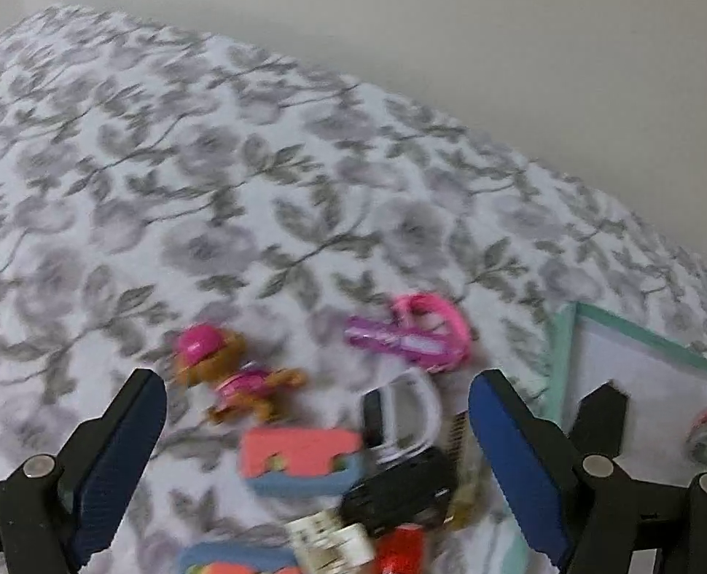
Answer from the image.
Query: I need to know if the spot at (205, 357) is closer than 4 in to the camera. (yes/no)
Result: no
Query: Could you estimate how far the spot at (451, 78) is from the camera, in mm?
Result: 458 mm
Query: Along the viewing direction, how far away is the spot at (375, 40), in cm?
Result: 45.8 cm
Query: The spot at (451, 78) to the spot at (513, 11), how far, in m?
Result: 0.110 m
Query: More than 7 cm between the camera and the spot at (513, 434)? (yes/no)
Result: yes
